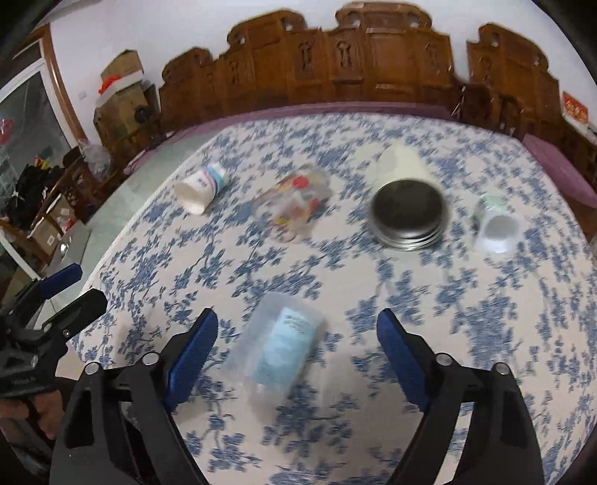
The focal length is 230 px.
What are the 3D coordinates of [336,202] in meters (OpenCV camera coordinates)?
(0.056, -0.070, 0.321)

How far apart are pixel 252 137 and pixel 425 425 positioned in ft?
2.215

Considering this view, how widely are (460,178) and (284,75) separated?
4.039 feet

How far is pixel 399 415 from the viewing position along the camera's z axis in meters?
0.139

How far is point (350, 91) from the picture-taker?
1009 mm

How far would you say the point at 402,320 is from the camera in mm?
194

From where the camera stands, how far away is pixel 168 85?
50.40 inches

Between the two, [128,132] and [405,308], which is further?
[128,132]

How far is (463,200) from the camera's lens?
275 mm

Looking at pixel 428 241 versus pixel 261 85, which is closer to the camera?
pixel 428 241

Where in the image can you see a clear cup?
(278,347)

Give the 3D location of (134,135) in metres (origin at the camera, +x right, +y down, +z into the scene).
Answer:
(-1.283, -0.915, 1.302)

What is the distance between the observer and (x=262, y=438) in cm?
14.7

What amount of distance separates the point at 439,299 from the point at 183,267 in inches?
12.70

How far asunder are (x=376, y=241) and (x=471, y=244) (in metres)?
0.128

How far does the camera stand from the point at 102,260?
369 millimetres

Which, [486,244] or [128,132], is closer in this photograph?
[486,244]

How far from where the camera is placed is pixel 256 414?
163 mm
